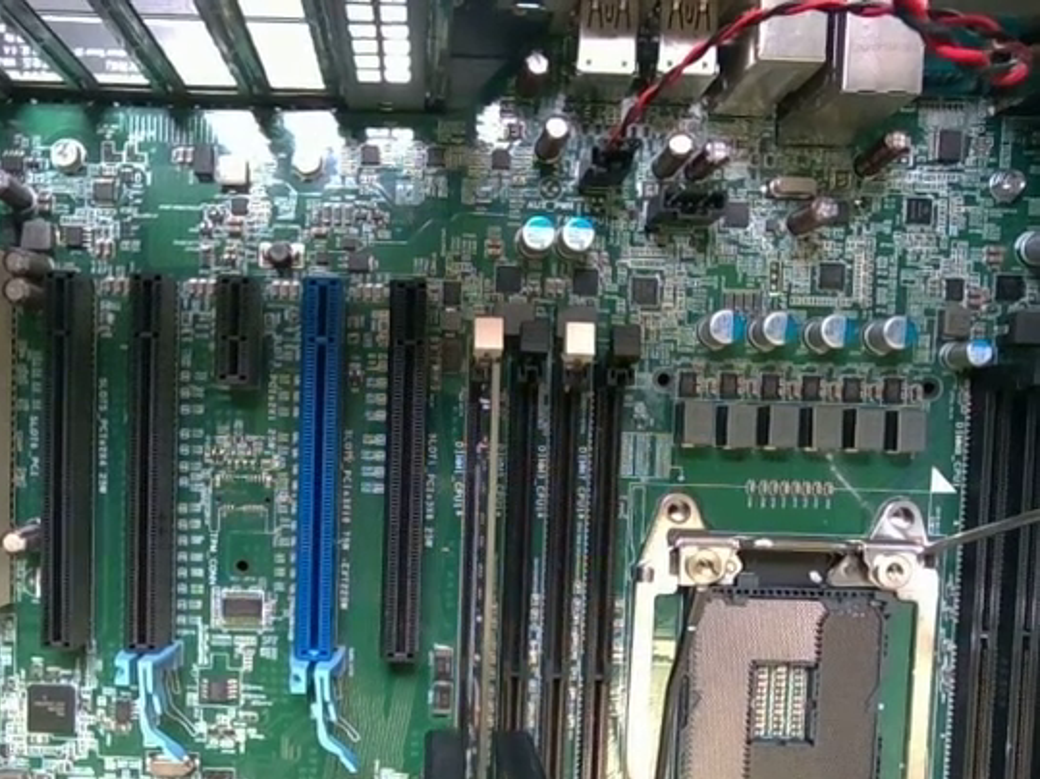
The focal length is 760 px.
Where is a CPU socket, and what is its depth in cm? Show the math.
Pixel: (790, 675)
Edges: (622, 675), (932, 688)
Size in the image = √((932 - 622)² + (688 - 675)²) = 310 px
Actual size ≈ 7.9 cm
Depth = focal length × actual size / size in the image = 760 × 7.9 / 310 = 19.4 cm
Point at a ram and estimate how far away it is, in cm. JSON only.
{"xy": [485, 577], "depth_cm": 18.6}
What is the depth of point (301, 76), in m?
0.171
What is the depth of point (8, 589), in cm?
18.6
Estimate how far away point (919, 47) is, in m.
0.154
